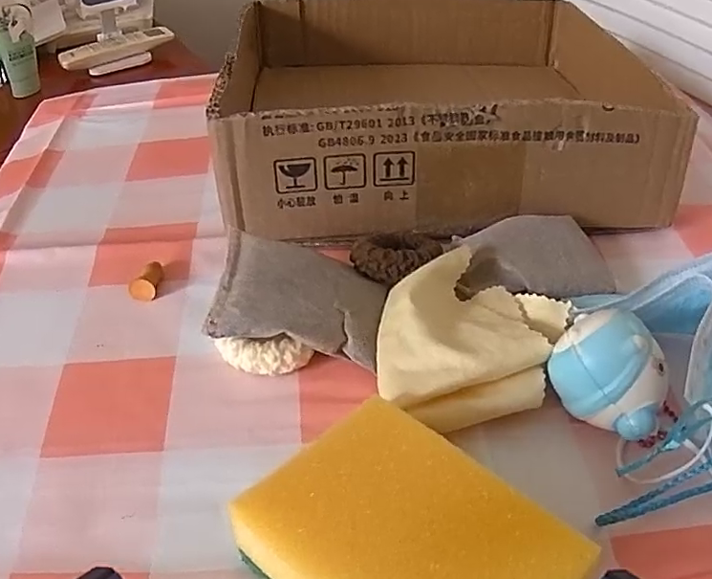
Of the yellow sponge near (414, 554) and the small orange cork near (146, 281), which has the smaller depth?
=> the yellow sponge
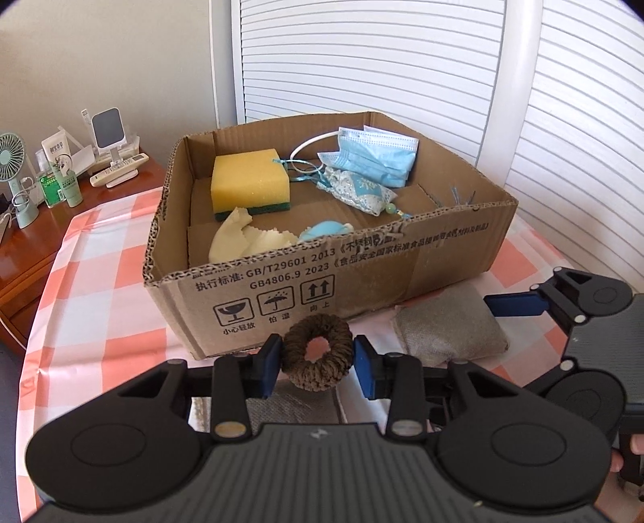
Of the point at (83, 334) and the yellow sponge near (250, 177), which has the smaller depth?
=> the point at (83, 334)
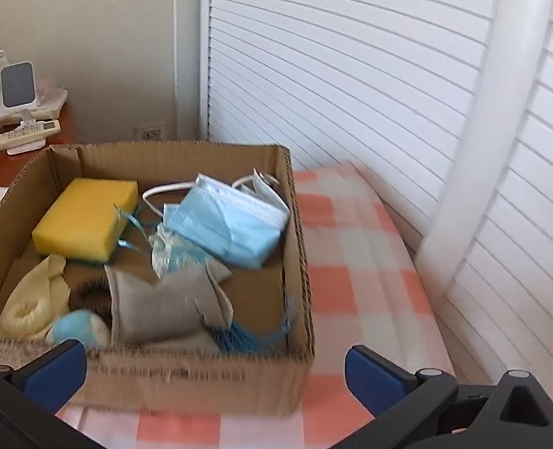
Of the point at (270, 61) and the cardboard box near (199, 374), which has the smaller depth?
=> the cardboard box near (199, 374)
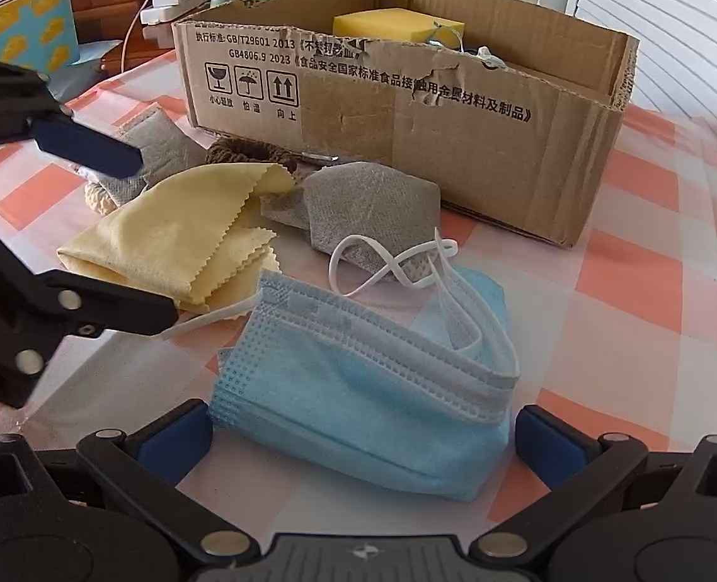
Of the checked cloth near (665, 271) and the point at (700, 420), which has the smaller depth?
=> the point at (700, 420)
